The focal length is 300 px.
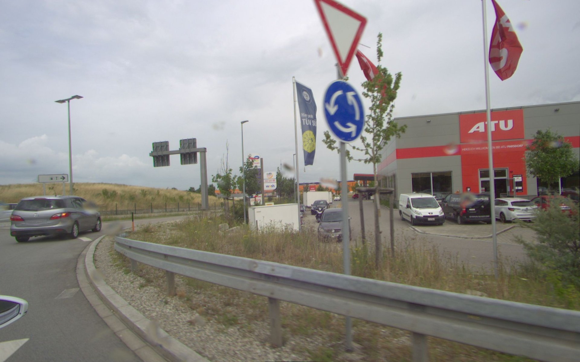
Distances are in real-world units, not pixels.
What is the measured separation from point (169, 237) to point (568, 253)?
11.5 m

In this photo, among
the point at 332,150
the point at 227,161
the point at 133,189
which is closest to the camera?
the point at 332,150

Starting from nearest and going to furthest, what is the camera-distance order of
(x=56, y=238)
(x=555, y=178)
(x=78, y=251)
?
(x=78, y=251) → (x=56, y=238) → (x=555, y=178)

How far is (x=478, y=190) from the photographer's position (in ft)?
94.0

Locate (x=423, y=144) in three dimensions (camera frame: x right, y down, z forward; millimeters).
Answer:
(13392, -4109, 29711)

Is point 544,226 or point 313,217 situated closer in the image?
point 544,226

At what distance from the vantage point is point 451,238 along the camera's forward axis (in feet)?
48.4

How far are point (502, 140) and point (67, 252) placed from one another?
33643mm

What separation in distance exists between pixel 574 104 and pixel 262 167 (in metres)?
29.8

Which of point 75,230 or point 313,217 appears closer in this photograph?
point 75,230

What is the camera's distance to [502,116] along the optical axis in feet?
92.6

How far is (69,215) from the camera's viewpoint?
34.5 ft

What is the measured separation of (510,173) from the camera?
92.3 feet

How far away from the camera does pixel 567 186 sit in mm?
30569

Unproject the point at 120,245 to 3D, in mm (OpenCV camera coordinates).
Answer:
(-3744, 1255, 6526)

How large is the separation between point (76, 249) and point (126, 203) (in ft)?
138

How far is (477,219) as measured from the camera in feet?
57.6

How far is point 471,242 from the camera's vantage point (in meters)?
13.5

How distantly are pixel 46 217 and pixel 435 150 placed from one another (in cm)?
3018

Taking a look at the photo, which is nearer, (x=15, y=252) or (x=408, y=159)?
(x=15, y=252)

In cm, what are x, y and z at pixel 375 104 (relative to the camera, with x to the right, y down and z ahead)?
(85, -79, 296)

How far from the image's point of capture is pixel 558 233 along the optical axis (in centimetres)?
696

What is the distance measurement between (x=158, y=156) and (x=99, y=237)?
93.2ft
